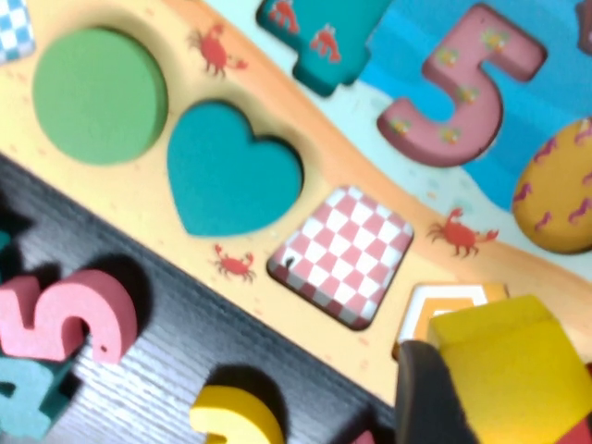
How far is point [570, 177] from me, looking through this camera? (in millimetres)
148 millimetres.
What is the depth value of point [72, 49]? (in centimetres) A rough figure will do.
15 centimetres.
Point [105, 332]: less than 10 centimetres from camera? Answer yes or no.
No.
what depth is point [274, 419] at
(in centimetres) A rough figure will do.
18 centimetres.
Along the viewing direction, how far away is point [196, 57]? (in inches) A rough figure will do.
6 inches.
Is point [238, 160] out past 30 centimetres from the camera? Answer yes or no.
No.
